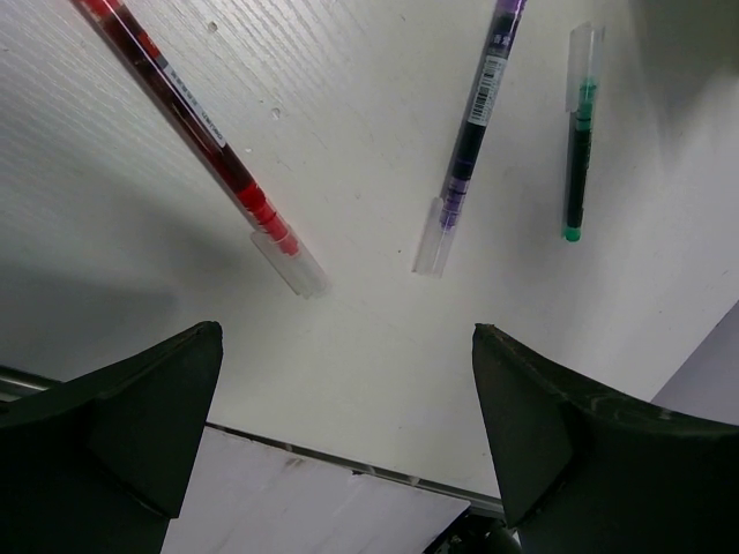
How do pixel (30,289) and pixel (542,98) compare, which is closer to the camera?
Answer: pixel (30,289)
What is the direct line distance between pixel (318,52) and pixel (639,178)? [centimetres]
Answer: ~28.3 cm
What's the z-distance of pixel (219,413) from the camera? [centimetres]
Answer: ~22.7 cm
